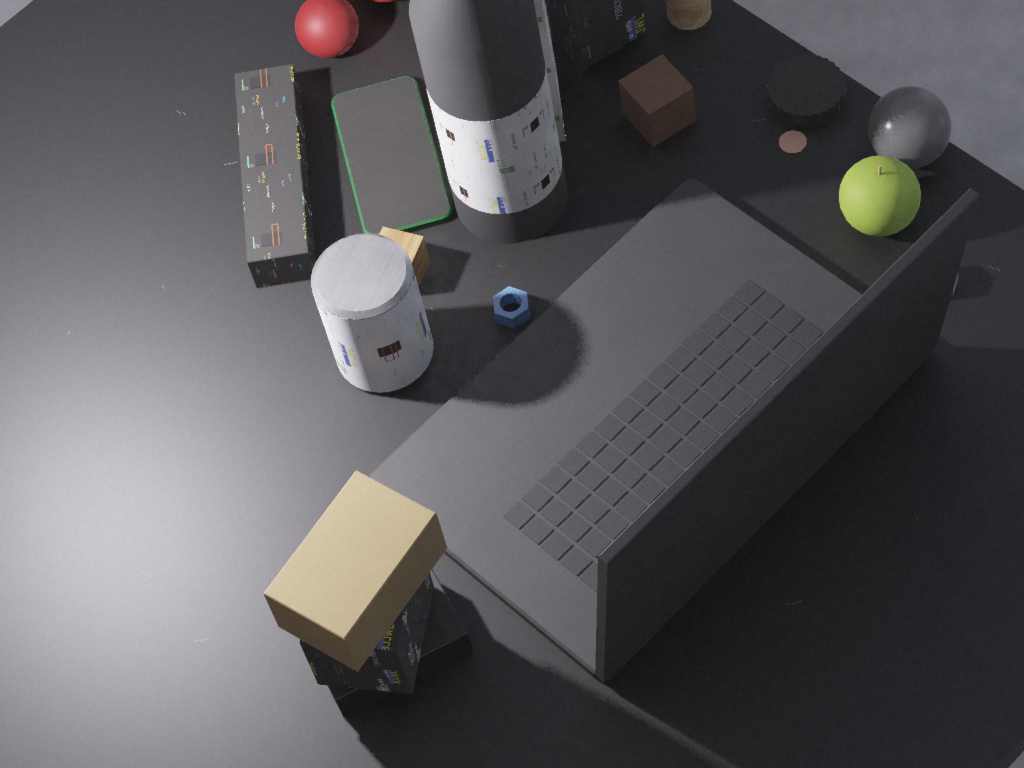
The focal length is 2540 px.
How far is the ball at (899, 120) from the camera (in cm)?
189.0
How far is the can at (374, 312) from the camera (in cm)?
185.4
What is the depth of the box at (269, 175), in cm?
200.1
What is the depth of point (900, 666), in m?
1.727
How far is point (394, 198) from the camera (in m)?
1.975
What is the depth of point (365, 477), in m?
1.683
